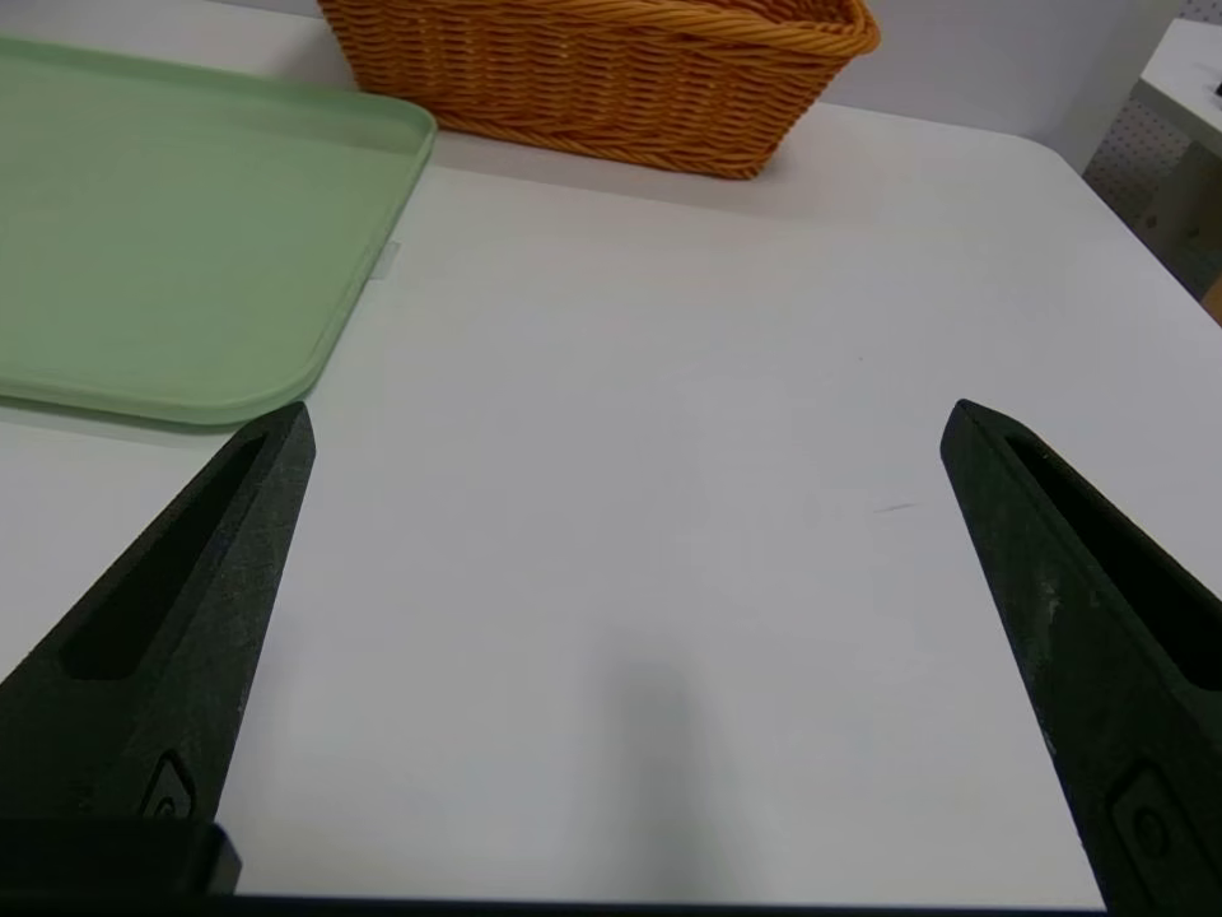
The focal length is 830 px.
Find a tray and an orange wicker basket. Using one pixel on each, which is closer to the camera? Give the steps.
Tray: pixel (74, 227), depth ≈ 33.3 cm
Orange wicker basket: pixel (668, 84), depth ≈ 41.0 cm
Compare the depths: 33.3 < 41.0
Closer to the camera: tray
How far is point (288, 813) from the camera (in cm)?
17.8
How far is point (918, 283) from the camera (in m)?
0.396
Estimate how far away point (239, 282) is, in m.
0.320
